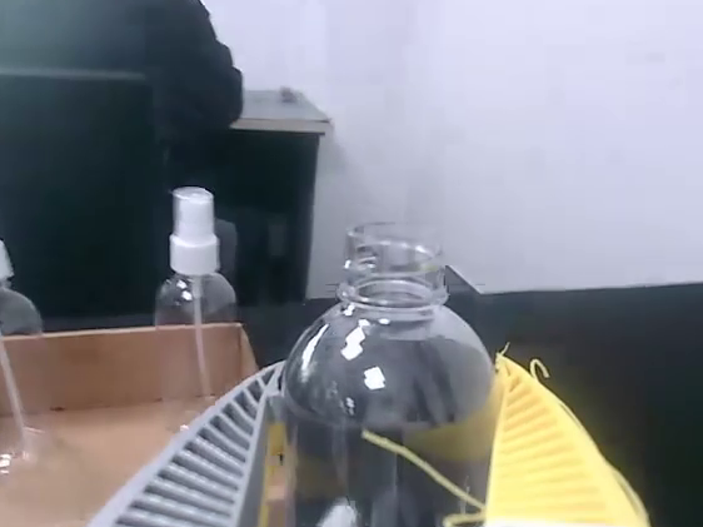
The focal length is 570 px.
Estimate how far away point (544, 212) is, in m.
1.091
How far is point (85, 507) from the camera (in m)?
0.282
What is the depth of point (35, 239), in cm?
58.6
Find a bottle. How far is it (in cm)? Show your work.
Position in the image: (392, 367)
Edge pixels: (284, 404), (497, 404)
Size in the image = 497 - 284 = 213 px
Actual size ≈ 4.1 cm
Depth = focal length · actual size / size in the image = 570 · 4.1 / 213 = 11.0 cm
